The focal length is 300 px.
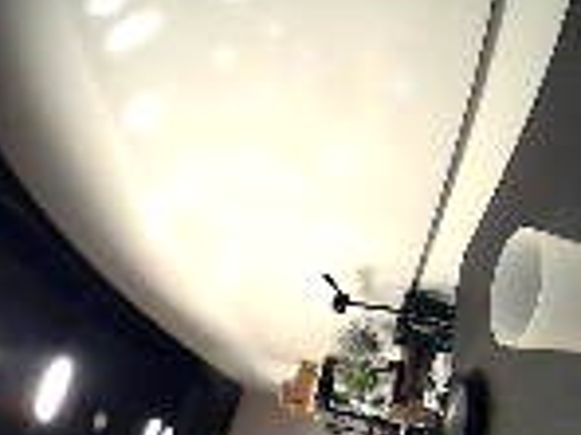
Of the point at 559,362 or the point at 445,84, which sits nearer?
the point at 559,362

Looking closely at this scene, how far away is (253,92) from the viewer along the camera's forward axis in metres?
0.907

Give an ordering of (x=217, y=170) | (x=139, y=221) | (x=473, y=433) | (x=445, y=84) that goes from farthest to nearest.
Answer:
(x=139, y=221) → (x=217, y=170) → (x=445, y=84) → (x=473, y=433)

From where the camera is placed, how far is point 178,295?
8.510 feet

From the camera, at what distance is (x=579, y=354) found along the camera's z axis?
0.237 metres

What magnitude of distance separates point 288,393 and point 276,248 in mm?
1643

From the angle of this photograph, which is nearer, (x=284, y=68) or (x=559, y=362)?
(x=559, y=362)

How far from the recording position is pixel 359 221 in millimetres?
1113

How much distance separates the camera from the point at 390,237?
1105mm

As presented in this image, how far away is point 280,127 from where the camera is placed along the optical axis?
3.160 ft

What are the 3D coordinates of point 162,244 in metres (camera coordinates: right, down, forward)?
(-0.840, 0.159, 1.963)

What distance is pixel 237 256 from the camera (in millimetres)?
1678

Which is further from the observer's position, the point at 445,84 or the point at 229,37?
the point at 229,37

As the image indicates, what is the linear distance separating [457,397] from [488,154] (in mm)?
677

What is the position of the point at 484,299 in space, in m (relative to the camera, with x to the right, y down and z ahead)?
(0.500, 0.208, 0.656)

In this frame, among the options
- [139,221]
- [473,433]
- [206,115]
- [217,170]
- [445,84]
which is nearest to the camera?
[473,433]

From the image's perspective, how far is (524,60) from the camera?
19.90 inches

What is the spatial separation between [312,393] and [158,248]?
1640mm

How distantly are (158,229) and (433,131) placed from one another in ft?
5.324

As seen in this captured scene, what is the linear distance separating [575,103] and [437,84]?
0.346 metres

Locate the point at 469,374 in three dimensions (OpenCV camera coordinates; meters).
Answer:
(0.454, 0.408, 0.625)

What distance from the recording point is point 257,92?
904 millimetres

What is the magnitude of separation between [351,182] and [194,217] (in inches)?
35.29
